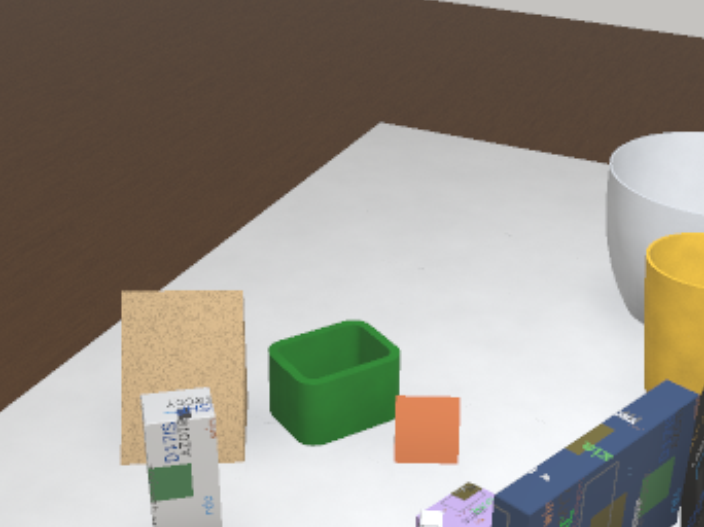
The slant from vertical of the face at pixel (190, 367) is 39°.
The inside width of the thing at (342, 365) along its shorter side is 0.054 metres.
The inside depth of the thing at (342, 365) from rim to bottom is 0.047 metres.
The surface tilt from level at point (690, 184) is 83°.
